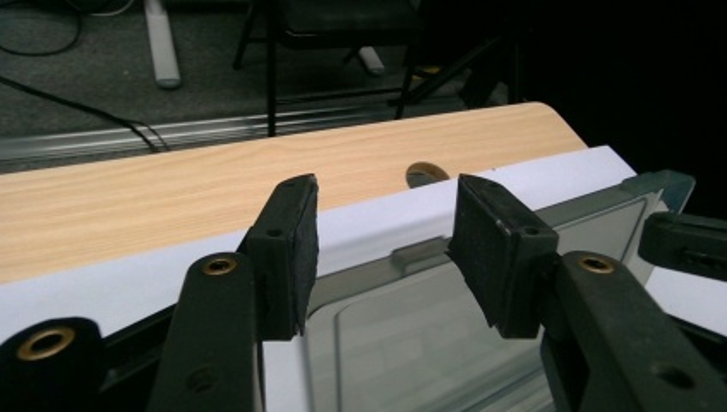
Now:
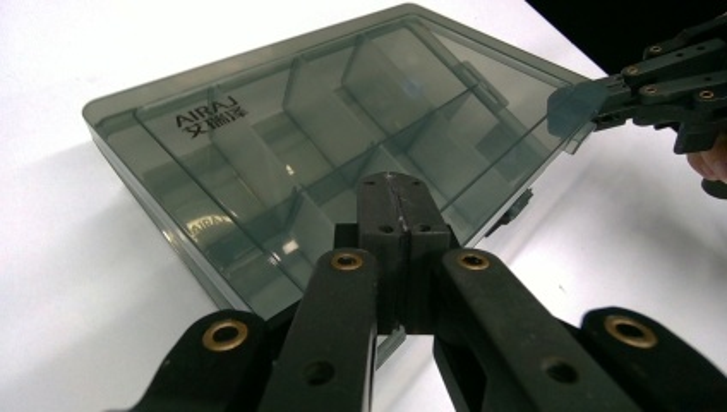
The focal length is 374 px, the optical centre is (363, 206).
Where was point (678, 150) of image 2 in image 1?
out of view
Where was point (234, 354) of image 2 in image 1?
on the gripper
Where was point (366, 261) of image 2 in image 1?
on the gripper
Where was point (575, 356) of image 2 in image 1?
on the gripper
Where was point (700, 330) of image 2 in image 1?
out of view
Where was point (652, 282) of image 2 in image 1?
out of view
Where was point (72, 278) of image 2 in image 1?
out of view
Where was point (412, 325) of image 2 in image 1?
on the gripper
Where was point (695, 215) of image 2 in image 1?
out of view
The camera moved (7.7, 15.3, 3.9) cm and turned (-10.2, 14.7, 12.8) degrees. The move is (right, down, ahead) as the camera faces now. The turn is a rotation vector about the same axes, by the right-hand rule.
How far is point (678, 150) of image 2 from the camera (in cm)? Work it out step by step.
Same point in image 1: out of view, so can't triangulate
Depth by eye ≈ 21.5 cm
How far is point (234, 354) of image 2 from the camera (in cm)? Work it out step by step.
Same point in image 1: it moves with the camera, so can't triangulate
Depth by eye ≈ 5.4 cm
